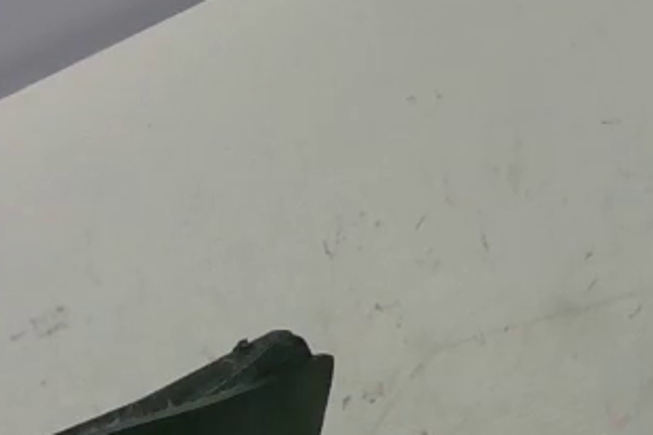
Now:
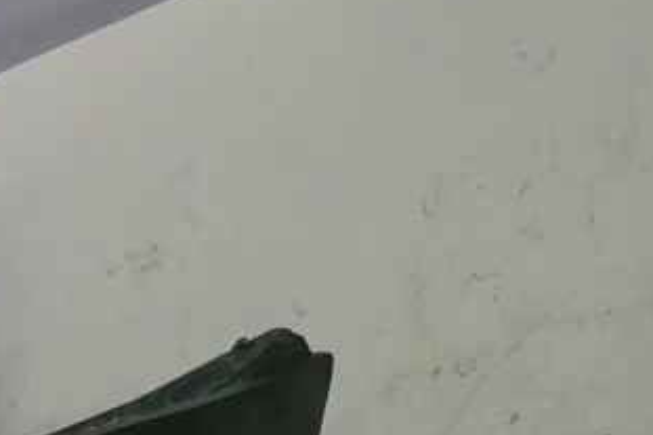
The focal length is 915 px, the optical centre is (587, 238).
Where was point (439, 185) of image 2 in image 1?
[340, 226]
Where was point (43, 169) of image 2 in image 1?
out of view
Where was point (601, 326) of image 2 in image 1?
[500, 343]
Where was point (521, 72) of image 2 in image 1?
[412, 114]
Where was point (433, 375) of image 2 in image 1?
[343, 404]
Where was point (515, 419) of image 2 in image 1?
out of view
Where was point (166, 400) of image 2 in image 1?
on the gripper
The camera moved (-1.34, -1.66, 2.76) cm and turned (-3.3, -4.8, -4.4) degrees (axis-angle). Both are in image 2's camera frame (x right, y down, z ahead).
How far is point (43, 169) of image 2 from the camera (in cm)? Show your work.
Same point in image 1: out of view, so can't triangulate
Depth by eye ≈ 57.0 cm
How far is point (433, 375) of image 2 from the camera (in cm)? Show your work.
Same point in image 1: (343, 404)
Lens distortion: small
Corrected for the turn = (343, 404) rotated by (3.3, 4.8, 4.4) degrees = (415, 332)
Disparity in y = 332 - 375 = -43 px
Pixels from centre = 332 - 238 = 94 px
Depth = (focal length × move down - pixels from centre × move ahead) / disparity = (915 × (-1.66) - 94 × 2.76) / (-43) = (-1518.9 - 259.44) / (-43) = -1778.34 / (-43) = 41.4 cm
